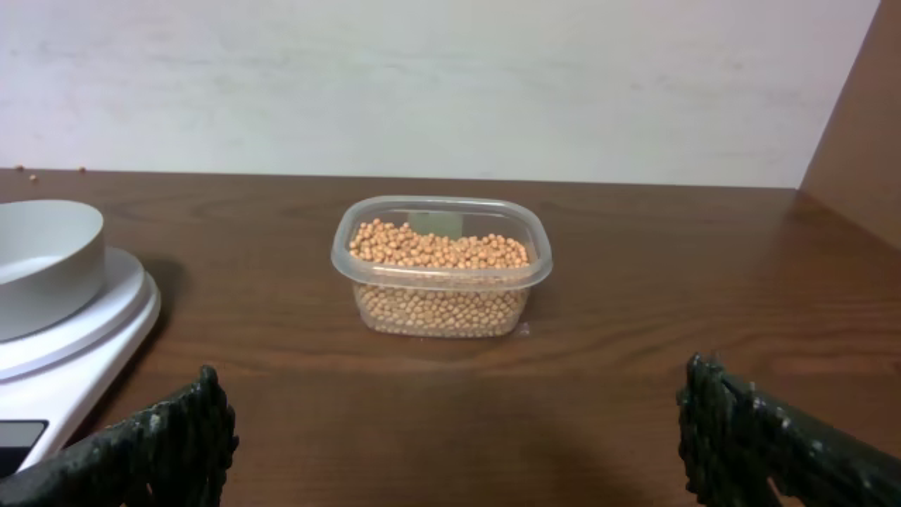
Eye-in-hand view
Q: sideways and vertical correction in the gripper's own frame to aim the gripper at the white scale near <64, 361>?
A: Left by 24.0 cm, down by 10.9 cm.
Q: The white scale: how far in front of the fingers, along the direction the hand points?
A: 15.5 cm.
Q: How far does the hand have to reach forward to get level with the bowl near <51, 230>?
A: 23.6 cm.
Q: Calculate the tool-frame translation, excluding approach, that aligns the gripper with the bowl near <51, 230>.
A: Left by 29.3 cm, down by 5.3 cm.
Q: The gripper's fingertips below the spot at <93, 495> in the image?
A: No.
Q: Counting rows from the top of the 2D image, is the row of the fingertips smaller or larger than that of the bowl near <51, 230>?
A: Larger.
